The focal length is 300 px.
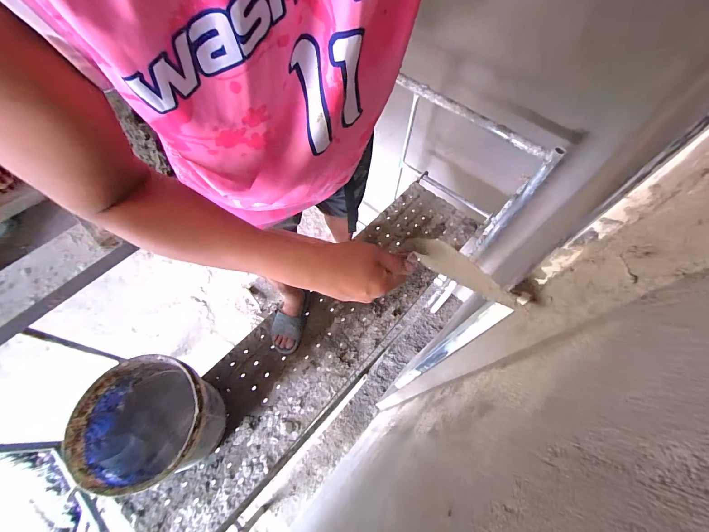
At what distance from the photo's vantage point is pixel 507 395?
0.42 m

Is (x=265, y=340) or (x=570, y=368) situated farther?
(x=265, y=340)

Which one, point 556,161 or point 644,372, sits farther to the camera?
point 556,161

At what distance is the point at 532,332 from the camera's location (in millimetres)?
442

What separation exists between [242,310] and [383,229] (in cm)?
155.2

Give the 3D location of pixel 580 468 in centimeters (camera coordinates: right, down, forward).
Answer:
(16.0, 14.3, 21.5)

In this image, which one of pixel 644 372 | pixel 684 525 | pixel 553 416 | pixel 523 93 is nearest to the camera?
pixel 684 525

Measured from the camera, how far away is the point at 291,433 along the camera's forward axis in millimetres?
1004

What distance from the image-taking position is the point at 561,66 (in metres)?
1.05

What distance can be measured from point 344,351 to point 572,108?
3.954 feet

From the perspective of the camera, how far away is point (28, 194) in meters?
1.05

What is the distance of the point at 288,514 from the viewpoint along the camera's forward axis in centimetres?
178.1

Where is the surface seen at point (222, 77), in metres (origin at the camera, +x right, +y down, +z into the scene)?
(-0.094, -0.135, 0.217)

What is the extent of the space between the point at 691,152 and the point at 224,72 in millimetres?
329

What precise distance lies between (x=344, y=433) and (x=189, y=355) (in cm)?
117.7

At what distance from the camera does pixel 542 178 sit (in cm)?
114.7

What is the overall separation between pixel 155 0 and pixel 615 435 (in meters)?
0.39

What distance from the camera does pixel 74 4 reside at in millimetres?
143

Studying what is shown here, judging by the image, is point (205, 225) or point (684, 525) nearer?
point (684, 525)

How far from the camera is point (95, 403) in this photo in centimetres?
79.4

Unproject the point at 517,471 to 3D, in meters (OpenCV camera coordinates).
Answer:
(0.145, 0.183, 0.271)

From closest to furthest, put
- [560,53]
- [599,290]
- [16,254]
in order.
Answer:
[599,290] < [16,254] < [560,53]

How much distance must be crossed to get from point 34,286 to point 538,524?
1.07m
